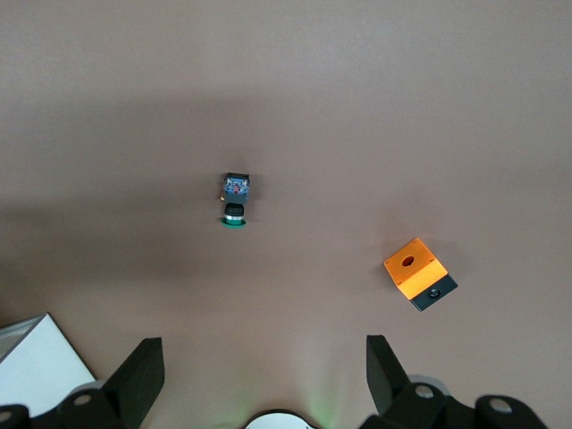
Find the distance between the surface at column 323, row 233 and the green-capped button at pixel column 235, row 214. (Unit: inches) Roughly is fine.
roughly 6 inches
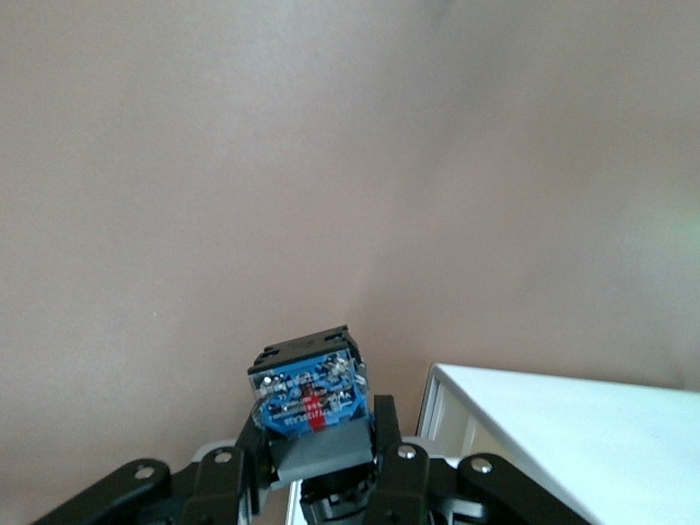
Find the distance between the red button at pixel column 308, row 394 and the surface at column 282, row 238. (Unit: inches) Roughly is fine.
roughly 11 inches
